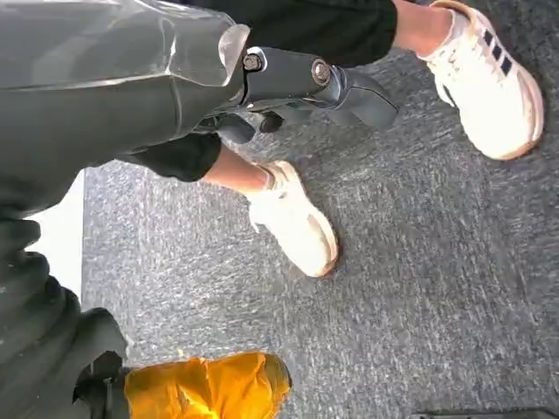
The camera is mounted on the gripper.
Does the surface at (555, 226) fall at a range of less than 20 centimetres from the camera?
no
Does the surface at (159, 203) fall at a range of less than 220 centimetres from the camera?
yes
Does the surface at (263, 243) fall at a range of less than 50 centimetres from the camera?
no
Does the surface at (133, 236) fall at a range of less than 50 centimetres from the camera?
no
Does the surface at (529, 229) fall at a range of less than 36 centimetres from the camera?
no
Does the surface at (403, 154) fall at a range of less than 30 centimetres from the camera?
no
